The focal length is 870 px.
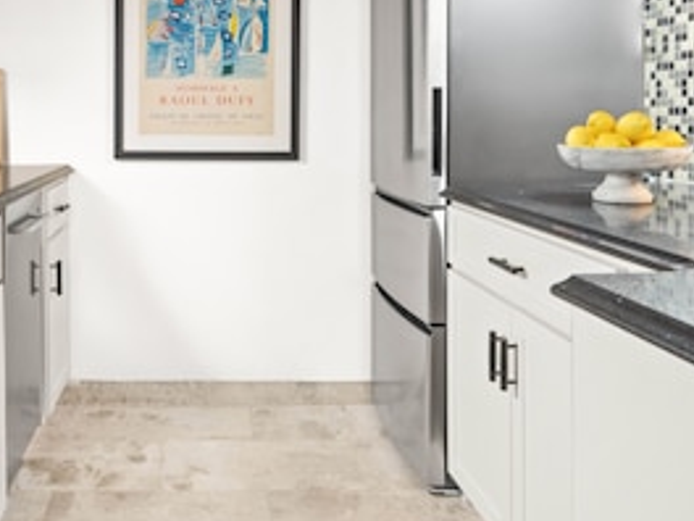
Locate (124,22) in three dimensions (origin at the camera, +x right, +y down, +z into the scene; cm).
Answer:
(-87, -93, 324)

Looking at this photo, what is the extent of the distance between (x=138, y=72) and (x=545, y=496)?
7.03ft

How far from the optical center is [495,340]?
228 centimetres

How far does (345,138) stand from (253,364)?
0.98m

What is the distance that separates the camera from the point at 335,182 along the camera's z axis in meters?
3.47

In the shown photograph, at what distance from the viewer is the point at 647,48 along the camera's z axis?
276 cm

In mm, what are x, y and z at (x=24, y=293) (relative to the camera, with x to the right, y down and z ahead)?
(-963, 101, 2504)

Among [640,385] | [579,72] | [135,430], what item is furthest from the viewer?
[135,430]

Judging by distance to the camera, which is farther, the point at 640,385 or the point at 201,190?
the point at 201,190

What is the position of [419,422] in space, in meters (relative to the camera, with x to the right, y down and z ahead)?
(0.20, 0.48, 2.77)

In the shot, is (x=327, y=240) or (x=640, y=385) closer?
(x=640, y=385)

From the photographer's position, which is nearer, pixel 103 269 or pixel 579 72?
pixel 579 72

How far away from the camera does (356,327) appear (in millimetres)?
3564

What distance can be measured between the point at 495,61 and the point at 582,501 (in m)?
1.66

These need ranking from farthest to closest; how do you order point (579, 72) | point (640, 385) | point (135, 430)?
point (135, 430) → point (579, 72) → point (640, 385)

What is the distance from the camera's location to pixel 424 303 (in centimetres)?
271

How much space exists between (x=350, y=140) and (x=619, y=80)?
3.63ft

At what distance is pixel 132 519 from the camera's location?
2.44m

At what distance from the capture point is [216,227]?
11.3ft

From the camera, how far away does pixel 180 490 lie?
2653mm

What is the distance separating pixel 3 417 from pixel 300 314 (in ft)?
4.88

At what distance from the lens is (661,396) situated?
960mm

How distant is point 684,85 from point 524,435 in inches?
45.1
